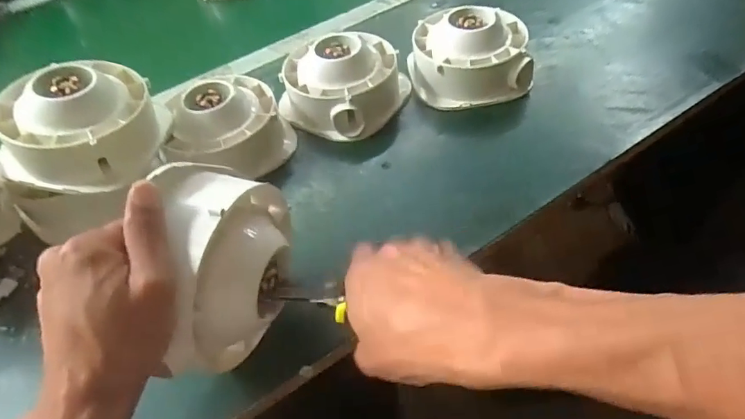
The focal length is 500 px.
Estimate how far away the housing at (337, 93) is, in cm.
55.1
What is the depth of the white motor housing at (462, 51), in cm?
57.0
